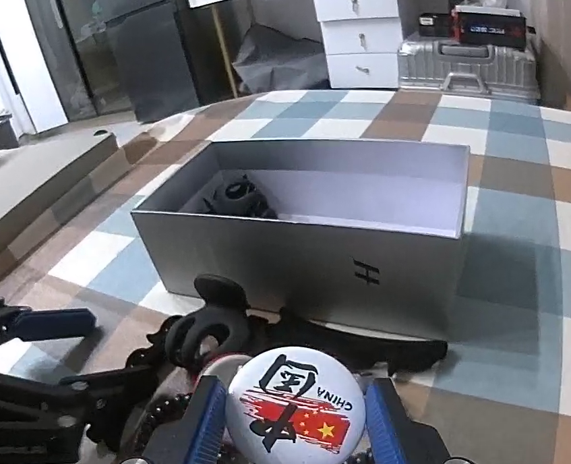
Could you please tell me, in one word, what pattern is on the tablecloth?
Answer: Checkered
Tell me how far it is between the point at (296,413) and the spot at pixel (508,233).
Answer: 8.2 inches.
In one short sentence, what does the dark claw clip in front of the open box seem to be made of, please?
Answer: It seems to be made of plastic.
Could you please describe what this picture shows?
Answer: A gripper is near a round badge and a pile of dark accessories on a covered table, with an open grey box behind them and a silver suitcase and white drawers in the background.
